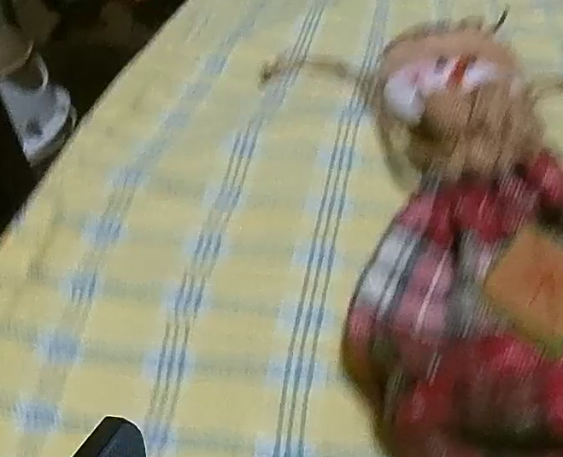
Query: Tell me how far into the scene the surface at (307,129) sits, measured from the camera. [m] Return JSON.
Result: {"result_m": 0.267}
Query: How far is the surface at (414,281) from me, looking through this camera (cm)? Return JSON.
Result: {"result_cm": 17.5}
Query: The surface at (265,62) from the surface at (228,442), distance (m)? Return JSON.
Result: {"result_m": 0.235}
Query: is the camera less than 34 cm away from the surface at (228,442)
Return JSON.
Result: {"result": true}
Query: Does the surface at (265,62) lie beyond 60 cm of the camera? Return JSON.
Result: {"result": false}
